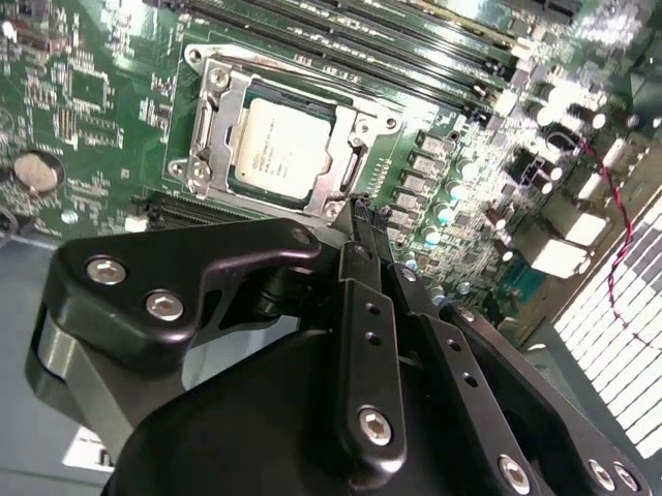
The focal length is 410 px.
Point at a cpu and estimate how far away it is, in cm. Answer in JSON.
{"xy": [281, 140], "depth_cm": 19.3}
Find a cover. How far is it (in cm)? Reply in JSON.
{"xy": [350, 155], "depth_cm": 19.9}
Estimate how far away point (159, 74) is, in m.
0.185
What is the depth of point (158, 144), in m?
0.201
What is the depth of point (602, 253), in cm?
19.8
